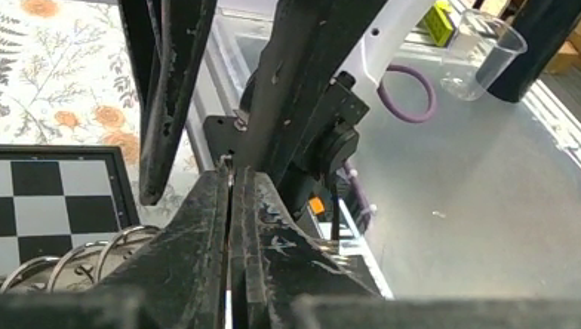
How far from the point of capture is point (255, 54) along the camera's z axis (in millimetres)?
729

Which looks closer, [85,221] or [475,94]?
[85,221]

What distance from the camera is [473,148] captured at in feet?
2.486

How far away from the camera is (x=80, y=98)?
56.7 cm

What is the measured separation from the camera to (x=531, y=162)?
2.577 ft

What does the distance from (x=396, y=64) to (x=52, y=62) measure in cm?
44.5

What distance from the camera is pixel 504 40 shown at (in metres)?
0.819

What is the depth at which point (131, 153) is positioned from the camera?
1.781ft

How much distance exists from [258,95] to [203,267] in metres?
0.106

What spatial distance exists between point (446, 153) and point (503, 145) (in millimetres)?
100

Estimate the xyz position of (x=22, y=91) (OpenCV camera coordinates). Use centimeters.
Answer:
(-23.7, -6.5, 54.5)

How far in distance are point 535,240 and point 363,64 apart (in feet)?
1.049

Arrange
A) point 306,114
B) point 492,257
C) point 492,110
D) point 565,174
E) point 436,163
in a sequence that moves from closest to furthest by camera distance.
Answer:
point 306,114, point 492,257, point 436,163, point 565,174, point 492,110

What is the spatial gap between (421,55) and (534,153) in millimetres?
196

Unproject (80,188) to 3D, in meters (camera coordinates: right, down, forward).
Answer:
(-0.156, 0.018, 0.468)

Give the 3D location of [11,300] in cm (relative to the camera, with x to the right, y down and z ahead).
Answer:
(-1.5, 0.7, 3.3)

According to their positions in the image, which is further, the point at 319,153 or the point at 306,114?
the point at 319,153

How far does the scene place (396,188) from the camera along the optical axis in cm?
64.6

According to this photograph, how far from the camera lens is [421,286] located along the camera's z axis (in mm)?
560

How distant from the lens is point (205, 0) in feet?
0.469

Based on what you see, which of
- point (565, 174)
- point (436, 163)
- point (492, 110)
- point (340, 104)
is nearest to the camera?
point (340, 104)

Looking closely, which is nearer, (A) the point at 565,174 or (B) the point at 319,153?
(B) the point at 319,153
